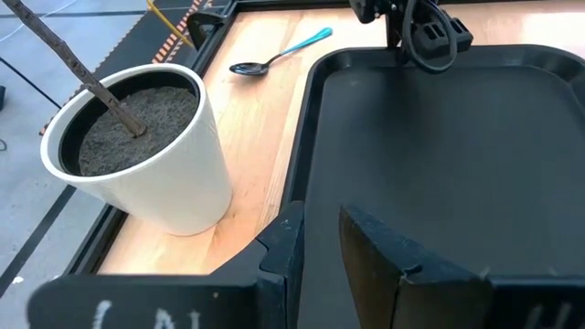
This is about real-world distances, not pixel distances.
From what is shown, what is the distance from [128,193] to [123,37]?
2640 millimetres

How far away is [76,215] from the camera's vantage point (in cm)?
138.7

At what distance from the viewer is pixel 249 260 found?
0.209ft

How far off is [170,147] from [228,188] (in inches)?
4.85

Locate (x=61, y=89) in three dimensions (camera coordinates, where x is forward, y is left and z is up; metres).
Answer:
(2.023, 1.613, 0.542)

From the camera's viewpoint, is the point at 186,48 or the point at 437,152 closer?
the point at 437,152

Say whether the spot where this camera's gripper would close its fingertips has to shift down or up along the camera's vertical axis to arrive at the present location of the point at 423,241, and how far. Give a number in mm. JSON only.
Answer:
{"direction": "down", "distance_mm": 51}

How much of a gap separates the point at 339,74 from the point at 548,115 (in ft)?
0.86

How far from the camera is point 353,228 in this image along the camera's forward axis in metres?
0.09

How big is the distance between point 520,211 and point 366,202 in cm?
14.7

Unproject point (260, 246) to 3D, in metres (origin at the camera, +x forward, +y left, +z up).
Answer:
(0.071, 0.008, -0.019)

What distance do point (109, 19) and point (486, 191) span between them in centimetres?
313.8

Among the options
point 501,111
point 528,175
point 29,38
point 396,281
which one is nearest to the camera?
point 396,281

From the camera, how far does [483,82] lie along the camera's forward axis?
0.39 m

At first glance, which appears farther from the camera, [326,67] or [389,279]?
[326,67]

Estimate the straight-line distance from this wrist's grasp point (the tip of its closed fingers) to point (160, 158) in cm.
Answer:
13.6

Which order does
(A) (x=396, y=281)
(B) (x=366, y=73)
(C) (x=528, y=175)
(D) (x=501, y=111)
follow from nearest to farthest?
1. (A) (x=396, y=281)
2. (C) (x=528, y=175)
3. (D) (x=501, y=111)
4. (B) (x=366, y=73)

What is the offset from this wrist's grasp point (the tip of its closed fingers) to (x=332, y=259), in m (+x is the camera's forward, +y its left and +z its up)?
(0.173, -0.025, -0.068)

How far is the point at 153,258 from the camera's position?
1.010ft

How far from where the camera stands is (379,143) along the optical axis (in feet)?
1.17

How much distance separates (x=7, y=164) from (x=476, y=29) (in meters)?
2.26

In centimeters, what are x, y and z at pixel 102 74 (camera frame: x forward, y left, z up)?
(203.7, 133.5, 64.7)

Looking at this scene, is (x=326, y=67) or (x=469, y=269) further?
(x=326, y=67)

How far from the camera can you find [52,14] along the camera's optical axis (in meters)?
2.73

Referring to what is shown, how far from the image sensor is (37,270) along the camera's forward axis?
1246 mm

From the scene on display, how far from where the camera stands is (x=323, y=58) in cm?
42.8

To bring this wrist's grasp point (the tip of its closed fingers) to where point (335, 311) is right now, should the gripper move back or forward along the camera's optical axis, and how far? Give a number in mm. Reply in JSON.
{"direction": "forward", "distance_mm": 146}
